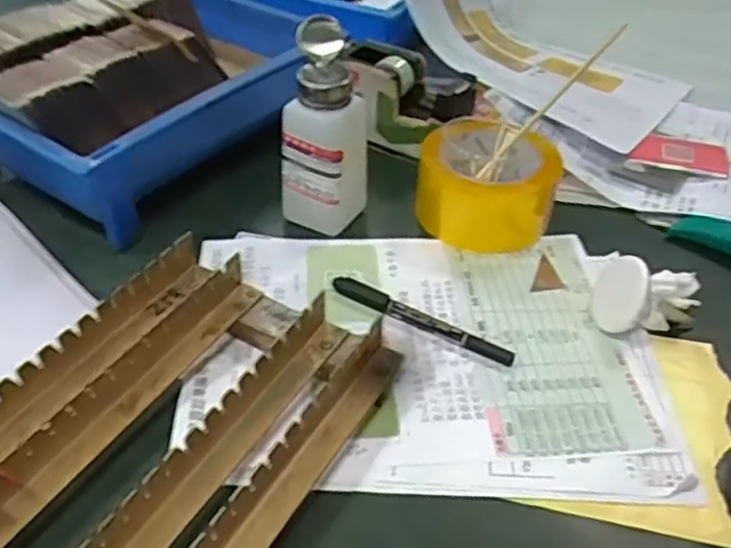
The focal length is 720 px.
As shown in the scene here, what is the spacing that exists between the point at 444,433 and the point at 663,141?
1.256ft

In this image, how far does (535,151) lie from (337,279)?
19.3 centimetres

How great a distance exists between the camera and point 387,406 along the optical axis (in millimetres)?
447

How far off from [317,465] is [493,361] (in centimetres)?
14.4

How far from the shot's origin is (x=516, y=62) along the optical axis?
75.5cm

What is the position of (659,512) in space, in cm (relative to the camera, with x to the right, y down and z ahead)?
(16.0, 13.0, 39.9)

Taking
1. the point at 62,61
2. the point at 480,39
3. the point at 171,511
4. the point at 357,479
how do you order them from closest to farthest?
the point at 171,511
the point at 357,479
the point at 62,61
the point at 480,39

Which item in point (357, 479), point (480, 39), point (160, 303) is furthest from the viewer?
point (480, 39)

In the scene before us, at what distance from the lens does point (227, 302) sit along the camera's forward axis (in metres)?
0.478

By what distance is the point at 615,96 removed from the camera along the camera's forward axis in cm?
71.4

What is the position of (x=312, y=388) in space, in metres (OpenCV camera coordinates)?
(-0.034, 0.072, 0.454)

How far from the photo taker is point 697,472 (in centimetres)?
41.9

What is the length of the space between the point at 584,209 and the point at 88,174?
39.2cm

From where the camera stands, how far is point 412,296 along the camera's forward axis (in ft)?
1.707

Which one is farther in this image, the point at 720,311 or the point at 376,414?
the point at 720,311

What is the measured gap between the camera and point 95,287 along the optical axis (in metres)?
0.534

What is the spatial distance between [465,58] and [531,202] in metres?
0.233

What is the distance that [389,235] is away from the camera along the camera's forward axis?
0.571 metres

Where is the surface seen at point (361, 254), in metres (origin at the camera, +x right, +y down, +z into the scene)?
(-0.003, -0.015, 0.553)

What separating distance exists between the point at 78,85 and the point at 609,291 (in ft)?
1.336

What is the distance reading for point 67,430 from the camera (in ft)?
1.252

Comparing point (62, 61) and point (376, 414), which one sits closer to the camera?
point (376, 414)
